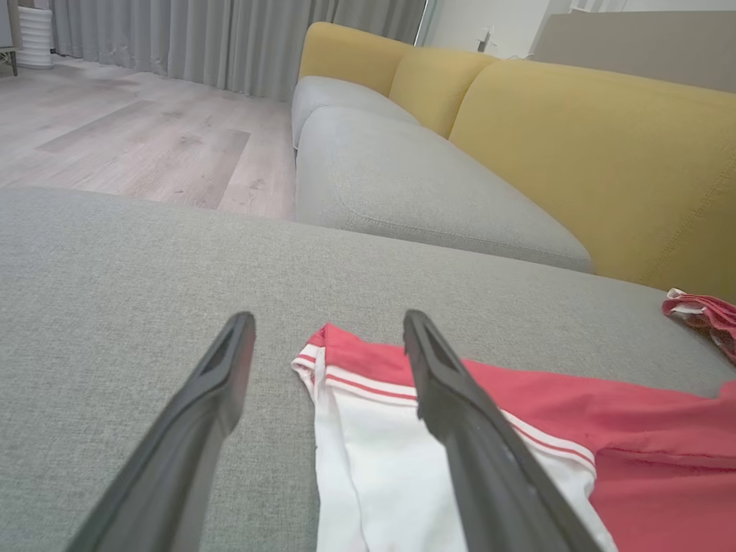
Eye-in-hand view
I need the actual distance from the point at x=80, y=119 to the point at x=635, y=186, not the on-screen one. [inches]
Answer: 86.2
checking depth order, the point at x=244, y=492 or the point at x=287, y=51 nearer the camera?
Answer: point at x=244, y=492
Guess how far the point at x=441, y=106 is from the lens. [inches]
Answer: 68.3
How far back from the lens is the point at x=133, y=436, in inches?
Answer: 6.9
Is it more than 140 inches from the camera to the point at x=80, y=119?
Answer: nope
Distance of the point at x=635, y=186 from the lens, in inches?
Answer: 31.2
